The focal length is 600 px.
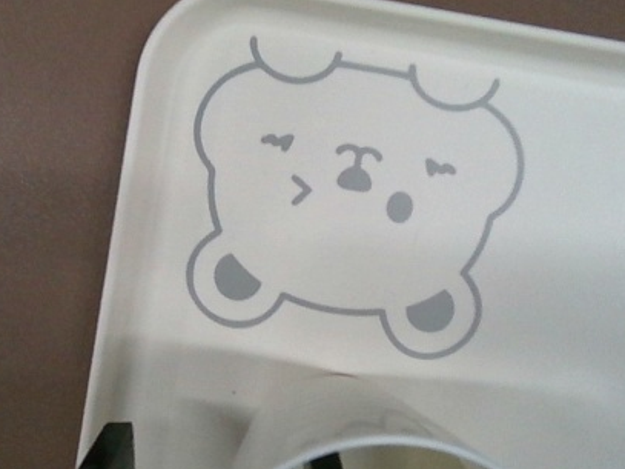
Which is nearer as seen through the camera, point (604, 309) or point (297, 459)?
point (297, 459)

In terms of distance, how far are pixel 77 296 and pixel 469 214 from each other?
0.13 m

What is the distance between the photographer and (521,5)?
19.5cm

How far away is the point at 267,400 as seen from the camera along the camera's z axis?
18.7cm

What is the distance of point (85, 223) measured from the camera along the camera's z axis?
184mm

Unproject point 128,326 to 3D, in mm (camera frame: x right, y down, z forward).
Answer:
(-58, 29, 182)

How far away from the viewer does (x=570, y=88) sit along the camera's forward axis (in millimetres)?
194

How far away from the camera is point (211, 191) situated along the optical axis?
0.18 metres

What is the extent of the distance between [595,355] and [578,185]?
0.06 m

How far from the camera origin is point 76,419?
0.18 metres

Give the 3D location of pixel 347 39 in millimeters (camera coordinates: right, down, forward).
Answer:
(10, -60, 187)

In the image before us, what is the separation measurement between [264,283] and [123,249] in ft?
0.15

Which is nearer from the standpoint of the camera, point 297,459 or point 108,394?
point 297,459

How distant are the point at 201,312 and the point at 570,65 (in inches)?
5.44

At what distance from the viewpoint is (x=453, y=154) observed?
191mm

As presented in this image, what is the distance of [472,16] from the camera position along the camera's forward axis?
7.62 inches

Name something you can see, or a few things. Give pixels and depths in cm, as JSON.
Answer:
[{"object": "tray", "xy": [618, 183], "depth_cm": 19.6}, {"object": "white cup", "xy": [349, 431], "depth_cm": 13.2}]
